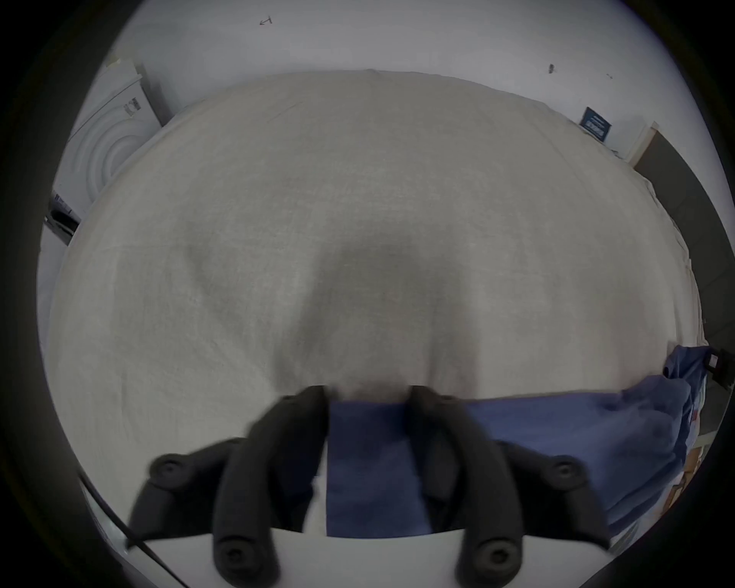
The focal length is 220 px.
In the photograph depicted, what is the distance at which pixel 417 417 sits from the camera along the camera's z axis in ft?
0.299

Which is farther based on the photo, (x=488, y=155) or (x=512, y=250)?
(x=488, y=155)

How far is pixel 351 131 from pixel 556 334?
0.910ft

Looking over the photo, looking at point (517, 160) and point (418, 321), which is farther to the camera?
point (517, 160)

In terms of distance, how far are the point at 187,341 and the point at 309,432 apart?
4.39 inches

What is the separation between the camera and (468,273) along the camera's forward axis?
0.433 ft

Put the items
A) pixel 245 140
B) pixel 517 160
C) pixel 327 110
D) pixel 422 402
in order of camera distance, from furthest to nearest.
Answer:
pixel 327 110 > pixel 245 140 > pixel 517 160 > pixel 422 402

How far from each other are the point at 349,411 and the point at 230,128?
428mm

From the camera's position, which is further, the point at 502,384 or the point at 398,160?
the point at 398,160

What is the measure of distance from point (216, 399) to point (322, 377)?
0.243 ft

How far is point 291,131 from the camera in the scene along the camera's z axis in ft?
0.686

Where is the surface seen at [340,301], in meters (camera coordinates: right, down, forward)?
(-0.017, 0.004, 0.126)

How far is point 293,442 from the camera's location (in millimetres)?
66

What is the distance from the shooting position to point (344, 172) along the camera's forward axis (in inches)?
6.64

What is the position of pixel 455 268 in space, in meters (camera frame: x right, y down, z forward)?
(0.057, -0.017, 0.133)

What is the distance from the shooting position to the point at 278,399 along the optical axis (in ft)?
0.347

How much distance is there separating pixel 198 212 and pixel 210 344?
5.45 inches

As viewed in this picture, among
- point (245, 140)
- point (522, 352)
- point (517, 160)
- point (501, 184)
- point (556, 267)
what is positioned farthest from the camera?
point (245, 140)

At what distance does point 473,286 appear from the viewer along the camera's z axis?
12.9 cm

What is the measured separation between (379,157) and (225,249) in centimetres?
15.7

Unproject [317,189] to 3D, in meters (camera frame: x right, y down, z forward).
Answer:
(-0.041, -0.086, 0.161)

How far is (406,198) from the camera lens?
6.12 inches

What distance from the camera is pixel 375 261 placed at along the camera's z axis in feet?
0.444
